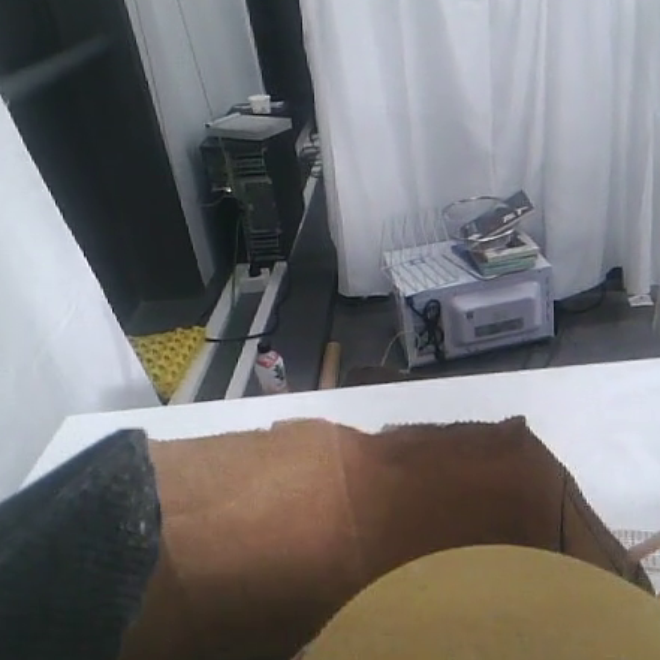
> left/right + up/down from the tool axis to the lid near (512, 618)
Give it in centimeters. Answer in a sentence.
Jog 1.3 centimeters to the right and 3.8 centimeters down.
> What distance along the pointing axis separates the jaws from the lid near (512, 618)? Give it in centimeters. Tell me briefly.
Approx. 1.0 centimeters.
